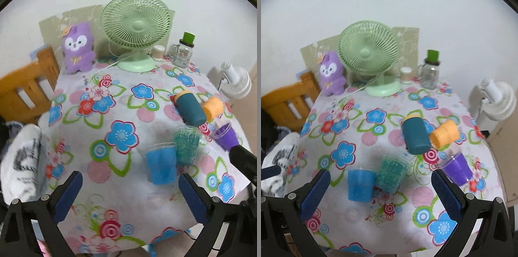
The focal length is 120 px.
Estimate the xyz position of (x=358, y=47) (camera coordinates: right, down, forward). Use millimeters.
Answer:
(-91, -257, 312)

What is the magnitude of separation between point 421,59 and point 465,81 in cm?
36.0

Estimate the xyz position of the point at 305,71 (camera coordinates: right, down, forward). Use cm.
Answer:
(-45.6, -33.0, 50.6)

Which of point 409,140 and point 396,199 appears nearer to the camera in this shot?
point 396,199

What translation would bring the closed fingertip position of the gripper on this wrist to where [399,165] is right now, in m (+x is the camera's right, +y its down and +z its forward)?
(0.030, 0.035, 0.125)

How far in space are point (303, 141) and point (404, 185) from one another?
15.33 inches

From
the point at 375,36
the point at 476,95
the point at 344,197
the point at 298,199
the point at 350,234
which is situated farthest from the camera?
the point at 476,95

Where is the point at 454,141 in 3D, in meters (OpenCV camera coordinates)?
(0.212, 0.039, 0.355)

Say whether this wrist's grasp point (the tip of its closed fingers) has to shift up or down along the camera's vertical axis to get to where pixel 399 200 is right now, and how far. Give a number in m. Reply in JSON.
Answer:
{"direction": "down", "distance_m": 0.129}

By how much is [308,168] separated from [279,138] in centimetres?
70.7

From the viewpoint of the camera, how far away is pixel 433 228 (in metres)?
0.201

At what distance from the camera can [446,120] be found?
0.333 meters

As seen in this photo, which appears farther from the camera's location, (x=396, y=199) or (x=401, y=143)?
(x=401, y=143)

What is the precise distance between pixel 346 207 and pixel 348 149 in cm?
17.3

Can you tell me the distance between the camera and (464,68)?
0.589 m

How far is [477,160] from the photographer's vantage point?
0.305 metres

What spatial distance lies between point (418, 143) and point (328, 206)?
29.1 cm

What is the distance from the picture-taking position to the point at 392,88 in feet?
1.726

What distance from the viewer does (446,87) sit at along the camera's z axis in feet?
1.841

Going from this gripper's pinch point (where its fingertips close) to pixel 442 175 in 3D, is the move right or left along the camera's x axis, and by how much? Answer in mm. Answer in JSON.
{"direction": "right", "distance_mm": 56}

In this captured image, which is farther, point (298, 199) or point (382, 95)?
point (382, 95)

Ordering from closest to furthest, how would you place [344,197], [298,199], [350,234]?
[298,199] < [350,234] < [344,197]

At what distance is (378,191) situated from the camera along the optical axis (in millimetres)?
274

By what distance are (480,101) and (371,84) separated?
2.853 ft

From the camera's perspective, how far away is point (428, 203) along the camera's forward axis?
245 millimetres

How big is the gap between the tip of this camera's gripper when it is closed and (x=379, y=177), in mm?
137

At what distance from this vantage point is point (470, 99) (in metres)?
0.777
